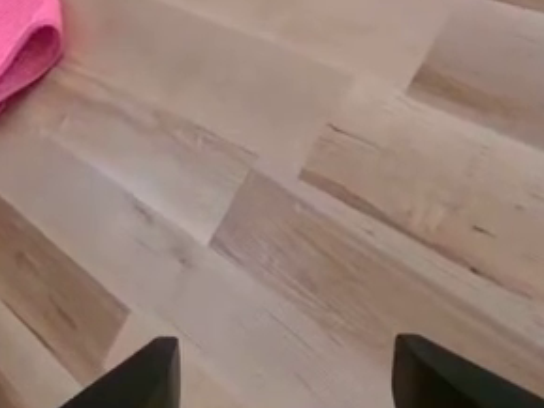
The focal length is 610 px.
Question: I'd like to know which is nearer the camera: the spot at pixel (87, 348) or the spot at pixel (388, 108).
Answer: It's the spot at pixel (388, 108).

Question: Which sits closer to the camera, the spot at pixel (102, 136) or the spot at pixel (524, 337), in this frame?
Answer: The spot at pixel (524, 337), it seems.

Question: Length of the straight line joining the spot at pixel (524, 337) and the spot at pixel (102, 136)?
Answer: Close to 22.1 centimetres.

